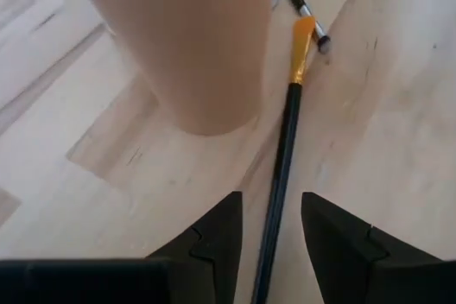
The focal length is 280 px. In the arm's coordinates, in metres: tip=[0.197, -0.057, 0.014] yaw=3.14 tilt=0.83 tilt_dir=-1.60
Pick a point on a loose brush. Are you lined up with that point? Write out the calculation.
Loose brush: at (282, 164)
Where the gripper would land if lowered straight down: (269, 221)
Error right in the image ≈ 0.008 m
Error up in the image ≈ 0.029 m
Image right, in the arm's axes = (cos(yaw), sin(yaw)) = (cos(3.14), sin(3.14)) = (-1.000, 0.002)
Image up, in the arm's axes = (-sin(yaw), cos(yaw)) = (-0.002, -1.000)
Move = error right × image right + error up × image up = 0.008 × (-1.000, 0.002) + 0.029 × (-0.002, -1.000) = (-0.008, -0.029) m
Target = tip + move = (0.197, -0.057) + (-0.008, -0.029) = (0.189, -0.086) m
Length of the move = √((-0.008)² + (-0.029)²) = 0.030 m
Lined up (within 0.02 m)? 0.030 ≥ 0.02, so no
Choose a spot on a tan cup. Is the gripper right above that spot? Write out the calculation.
Tan cup: at (196, 60)
Where the gripper would land if lowered straight down: (269, 221)
Error right in the image ≈ -0.029 m
Error up in the image ≈ 0.042 m
Image right, in the arm's axes = (cos(yaw), sin(yaw)) = (cos(3.14), sin(3.14)) = (-1.000, 0.002)
Image up, in the arm's axes = (-sin(yaw), cos(yaw)) = (-0.002, -1.000)
Move = error right × image right + error up × image up = -0.029 × (-1.000, 0.002) + 0.042 × (-0.002, -1.000) = (0.029, -0.042) m
Target = tip + move = (0.197, -0.057) + (0.029, -0.042) = (0.226, -0.099) m
Length of the move = √(0.029² + (-0.042)²) = 0.051 m
Lined up (within 0.02 m)? 0.051 ≥ 0.02, so no
